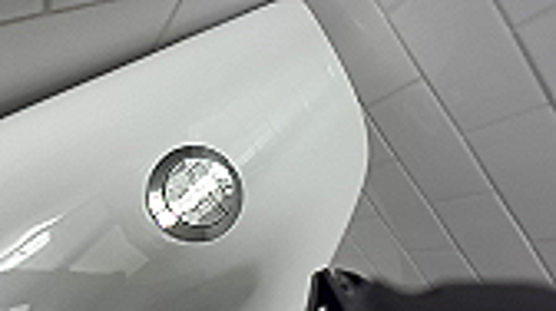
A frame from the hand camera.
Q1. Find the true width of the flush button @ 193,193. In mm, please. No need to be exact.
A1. 55

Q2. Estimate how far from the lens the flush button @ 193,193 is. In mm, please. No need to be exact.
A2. 176

